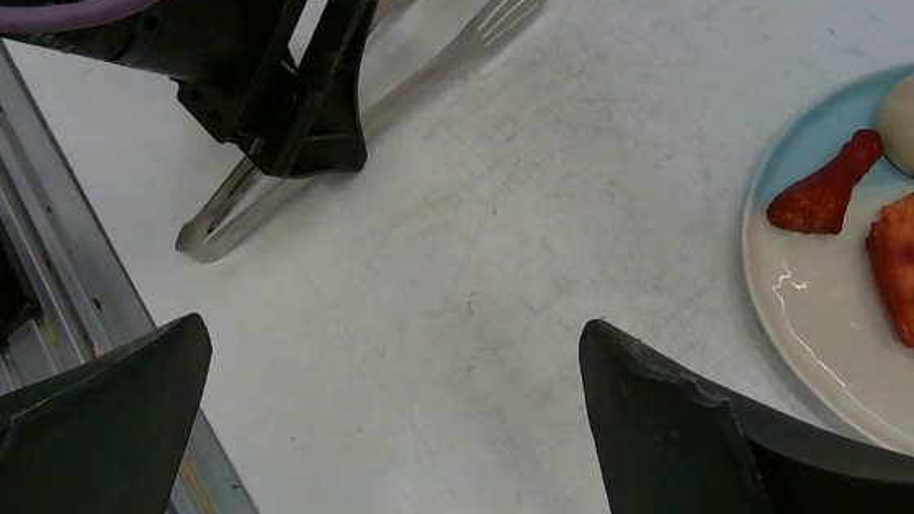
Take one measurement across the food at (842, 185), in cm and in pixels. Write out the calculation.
Actual size ≈ 5.8 cm
Edges: (788, 230), (882, 154)
Size in the image = sqrt((882 - 788)^2 + (230 - 154)^2) = 121 px
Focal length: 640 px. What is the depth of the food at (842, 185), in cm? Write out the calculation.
Depth = focal length * actual size / size in the image = 640 * 5.8 / 121 = 30.7 cm
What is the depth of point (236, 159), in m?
0.422
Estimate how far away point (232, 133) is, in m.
0.308
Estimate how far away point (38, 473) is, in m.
0.085
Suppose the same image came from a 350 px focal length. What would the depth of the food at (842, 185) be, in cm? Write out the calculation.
Depth = focal length * actual size / size in the image = 350 * 5.8 / 121 = 16.8 cm
